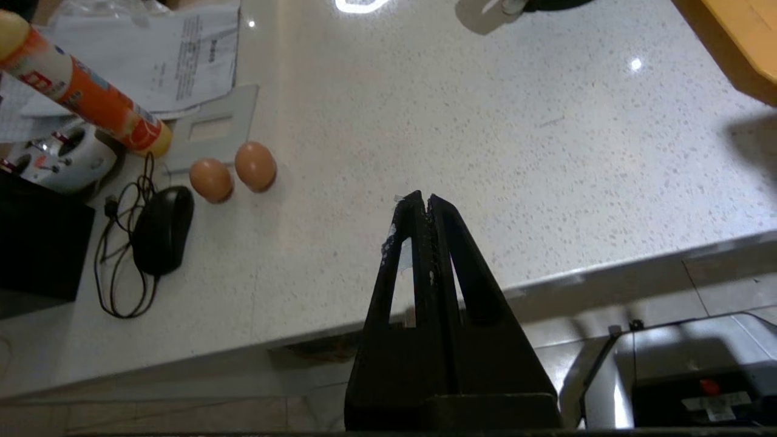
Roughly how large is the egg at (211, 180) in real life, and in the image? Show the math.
Actual size: about 5.7 cm
Opposite edges: (201, 160), (222, 201)
Apparent size = sqrt((222 - 201)^2 + (201 - 160)^2) = 46 px
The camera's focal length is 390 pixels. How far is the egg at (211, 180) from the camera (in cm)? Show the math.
Distance = focal length * actual size / apparent size = 390 * 5.7 / 46 = 48.3 cm
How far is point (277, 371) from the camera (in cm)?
113.3
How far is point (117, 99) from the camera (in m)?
0.49
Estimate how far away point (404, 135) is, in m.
0.44
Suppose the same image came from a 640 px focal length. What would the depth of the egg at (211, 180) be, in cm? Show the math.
Distance = focal length * actual size / apparent size = 640 * 5.7 / 46 = 79.3 cm
